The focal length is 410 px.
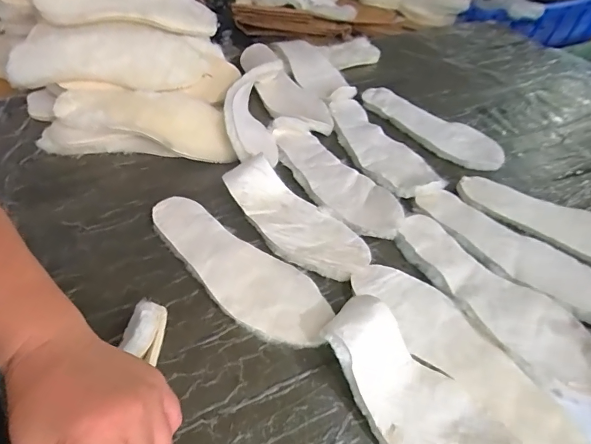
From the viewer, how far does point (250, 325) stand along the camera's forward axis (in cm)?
43.9

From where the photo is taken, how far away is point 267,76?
729 millimetres

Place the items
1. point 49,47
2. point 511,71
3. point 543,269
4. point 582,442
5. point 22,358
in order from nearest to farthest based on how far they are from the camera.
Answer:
point 22,358 → point 582,442 → point 543,269 → point 49,47 → point 511,71

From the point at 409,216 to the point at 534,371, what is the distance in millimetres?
231

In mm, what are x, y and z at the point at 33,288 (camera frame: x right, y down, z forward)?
(-190, 49, 294)

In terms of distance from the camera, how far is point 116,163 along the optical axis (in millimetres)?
609

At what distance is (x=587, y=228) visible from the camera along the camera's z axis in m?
0.568

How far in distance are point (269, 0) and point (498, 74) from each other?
1.851 ft

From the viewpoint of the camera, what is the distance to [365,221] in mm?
547

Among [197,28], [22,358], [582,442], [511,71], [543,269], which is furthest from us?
[511,71]

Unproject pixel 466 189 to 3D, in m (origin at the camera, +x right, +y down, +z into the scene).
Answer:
(0.260, -0.049, 0.616)

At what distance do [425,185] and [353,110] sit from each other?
0.752ft

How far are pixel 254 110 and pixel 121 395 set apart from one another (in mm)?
562

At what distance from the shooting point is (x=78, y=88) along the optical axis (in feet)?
1.964

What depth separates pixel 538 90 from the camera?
0.851 metres

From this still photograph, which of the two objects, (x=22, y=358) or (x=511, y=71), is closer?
(x=22, y=358)

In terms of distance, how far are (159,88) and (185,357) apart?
0.412 m

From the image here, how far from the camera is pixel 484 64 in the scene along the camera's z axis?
92.7 cm

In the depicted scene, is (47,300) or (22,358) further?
(47,300)

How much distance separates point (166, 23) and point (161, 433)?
0.622 m

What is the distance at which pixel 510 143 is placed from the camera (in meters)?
0.736

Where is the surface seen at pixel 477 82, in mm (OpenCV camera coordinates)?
(392, -300, 872)

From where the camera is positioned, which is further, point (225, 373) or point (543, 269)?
point (543, 269)
